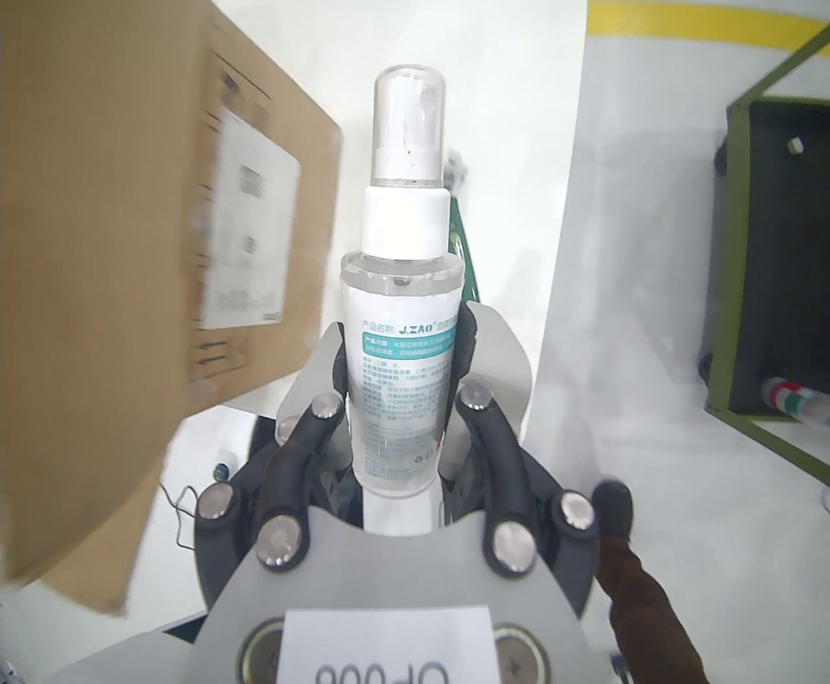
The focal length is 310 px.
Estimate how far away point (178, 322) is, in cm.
17.0
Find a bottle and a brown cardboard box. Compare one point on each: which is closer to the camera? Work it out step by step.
Bottle: pixel (402, 285), depth ≈ 9.0 cm
Brown cardboard box: pixel (117, 96), depth ≈ 11.6 cm
Compare the depths: 9.0 < 11.6
Closer: bottle
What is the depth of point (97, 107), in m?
0.110
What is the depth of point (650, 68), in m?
0.681
